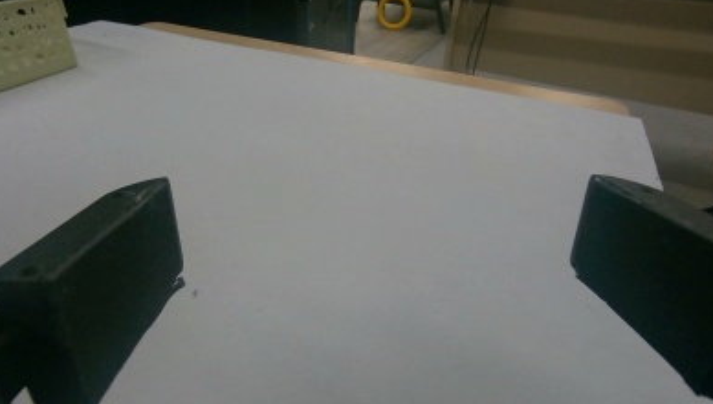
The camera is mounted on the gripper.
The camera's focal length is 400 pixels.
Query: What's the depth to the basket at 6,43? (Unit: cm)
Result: The depth is 40.6 centimetres.
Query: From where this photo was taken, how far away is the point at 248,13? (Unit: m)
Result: It's 1.476 metres away.
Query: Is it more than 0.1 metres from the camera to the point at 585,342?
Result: yes
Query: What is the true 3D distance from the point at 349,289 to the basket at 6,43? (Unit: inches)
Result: The distance is about 18.1 inches.
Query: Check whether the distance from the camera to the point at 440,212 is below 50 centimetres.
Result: yes
